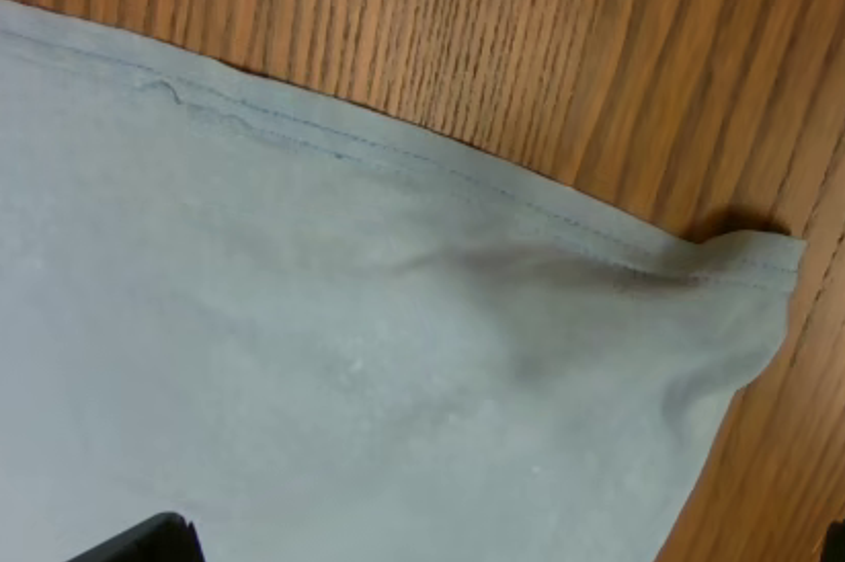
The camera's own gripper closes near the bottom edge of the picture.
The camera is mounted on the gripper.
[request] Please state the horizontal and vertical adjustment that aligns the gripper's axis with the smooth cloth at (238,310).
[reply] You'd move 90 mm to the left and 21 mm down.
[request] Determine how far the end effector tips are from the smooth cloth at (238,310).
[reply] The fingertips are 157 mm from the smooth cloth.
